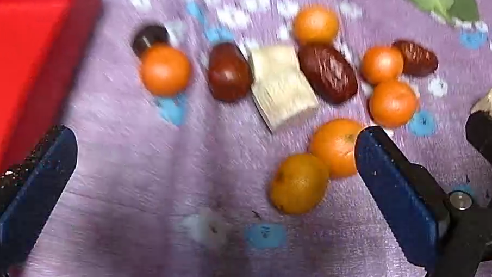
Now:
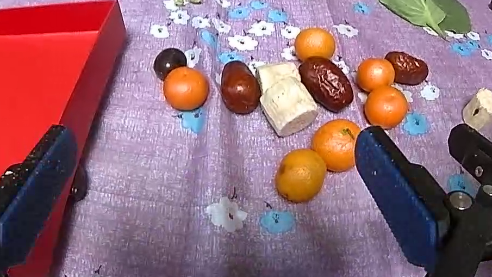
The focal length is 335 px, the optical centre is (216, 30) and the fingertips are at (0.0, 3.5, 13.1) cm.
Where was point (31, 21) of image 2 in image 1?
out of view
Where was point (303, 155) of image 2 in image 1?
[302, 162]
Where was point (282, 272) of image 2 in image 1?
out of view
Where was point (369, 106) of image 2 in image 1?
[375, 102]
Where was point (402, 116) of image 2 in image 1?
[410, 114]
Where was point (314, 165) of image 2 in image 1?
[314, 174]
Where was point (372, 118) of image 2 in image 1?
[378, 115]
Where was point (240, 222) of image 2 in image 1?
[223, 236]
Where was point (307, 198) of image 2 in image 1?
[303, 211]
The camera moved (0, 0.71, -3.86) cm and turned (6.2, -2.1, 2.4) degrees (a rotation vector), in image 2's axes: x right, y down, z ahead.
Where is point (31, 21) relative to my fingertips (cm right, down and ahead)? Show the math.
In image 1: out of view, so can't triangulate
Depth ≈ 30.1 cm
Right of the camera ≈ -18.6 cm
Down from the camera ≈ -0.9 cm
From the fingertips = (right, down, depth) - fingertips = (-18.6, -0.9, 30.1) - (0.0, 3.5, 13.1) = (-18.6, -4.4, 17.0) cm
Would the fingertips close on that exact spot? no
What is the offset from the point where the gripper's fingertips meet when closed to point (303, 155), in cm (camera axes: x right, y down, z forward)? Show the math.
In image 1: (302, 162)
Lens distortion: significant, but it mostly cancels in the depth
With the camera's turn undone = (302, 162) rotated by (-6.2, 2.1, -2.4) degrees = (327, 203)
Shift in y = 203 - 155 = 48 px
Pixels from centre = 203 - 30 = 173 px
Depth = (focal length * move down - pixels from centre * move ahead) / shift = (335 * 0.71 - 173 * (-3.86)) / 48 = (237.85 - (-667.78)) / 48 = 905.63 / 48 = 18.9 cm
Right of the camera ≈ 5.3 cm
Down from the camera ≈ 7.7 cm
From the fingertips = (right, down, depth) - fingertips = (5.3, 7.7, 18.9) - (0.0, 3.5, 13.1) = (5.3, 4.2, 5.8) cm
Would the fingertips close on that exact spot? no
